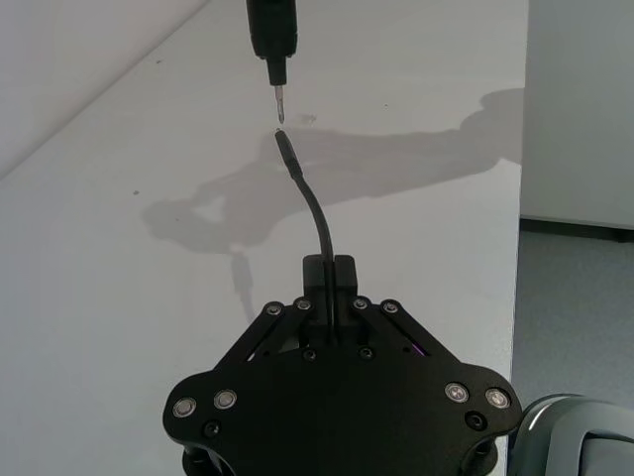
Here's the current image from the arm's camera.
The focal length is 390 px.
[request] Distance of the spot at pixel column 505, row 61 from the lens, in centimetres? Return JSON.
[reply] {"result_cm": 49}
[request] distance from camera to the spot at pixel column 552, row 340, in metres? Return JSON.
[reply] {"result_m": 1.02}
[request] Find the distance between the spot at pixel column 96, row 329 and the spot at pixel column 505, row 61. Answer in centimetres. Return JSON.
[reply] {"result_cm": 54}
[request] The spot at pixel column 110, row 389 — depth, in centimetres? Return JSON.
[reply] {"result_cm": 28}
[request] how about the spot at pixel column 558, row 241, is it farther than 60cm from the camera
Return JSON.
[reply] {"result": true}
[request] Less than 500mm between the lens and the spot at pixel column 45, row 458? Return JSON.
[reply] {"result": true}
